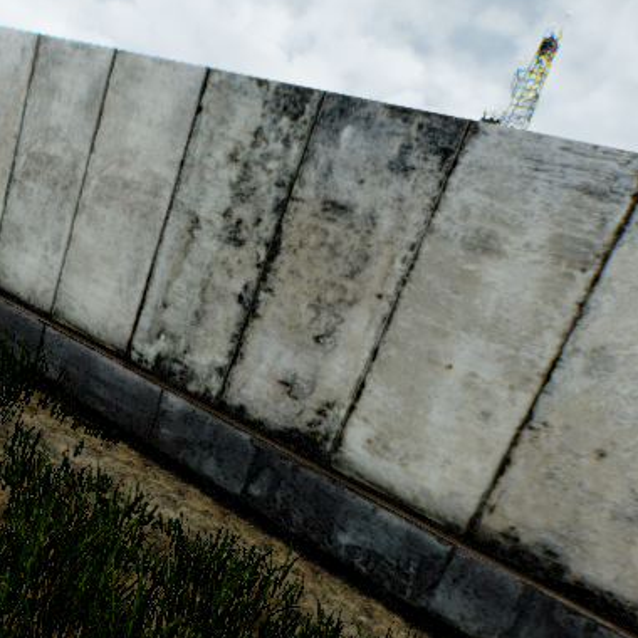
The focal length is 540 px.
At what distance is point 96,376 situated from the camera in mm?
5599

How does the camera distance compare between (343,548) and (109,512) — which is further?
(343,548)

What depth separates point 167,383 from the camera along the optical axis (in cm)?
530

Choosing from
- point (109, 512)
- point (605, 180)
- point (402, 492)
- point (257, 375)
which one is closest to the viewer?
point (109, 512)

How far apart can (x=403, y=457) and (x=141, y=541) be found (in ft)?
7.17

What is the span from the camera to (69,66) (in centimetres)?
590

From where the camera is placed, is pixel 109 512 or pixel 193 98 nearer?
pixel 109 512

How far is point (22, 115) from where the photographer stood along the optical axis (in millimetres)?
6161

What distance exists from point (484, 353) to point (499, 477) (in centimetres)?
94

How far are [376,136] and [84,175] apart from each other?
3.21 m

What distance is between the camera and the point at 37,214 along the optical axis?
604cm

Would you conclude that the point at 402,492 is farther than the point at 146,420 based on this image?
No

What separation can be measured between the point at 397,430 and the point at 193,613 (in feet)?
6.97

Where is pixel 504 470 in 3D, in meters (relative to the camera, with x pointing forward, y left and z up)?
(4.17, -1.37, -1.16)

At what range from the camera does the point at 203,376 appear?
16.9 feet

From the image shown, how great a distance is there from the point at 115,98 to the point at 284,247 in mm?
2577

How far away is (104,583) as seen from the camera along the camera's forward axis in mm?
2858

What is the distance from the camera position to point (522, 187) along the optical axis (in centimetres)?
425

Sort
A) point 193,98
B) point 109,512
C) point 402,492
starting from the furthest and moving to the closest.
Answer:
1. point 193,98
2. point 402,492
3. point 109,512

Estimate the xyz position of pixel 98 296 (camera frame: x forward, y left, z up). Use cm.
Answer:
(567, 243, 25)

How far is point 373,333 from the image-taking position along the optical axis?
4578 mm

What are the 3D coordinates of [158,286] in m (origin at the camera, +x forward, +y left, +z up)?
(5.38, 1.65, 0.33)

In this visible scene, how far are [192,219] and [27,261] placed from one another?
7.79 feet
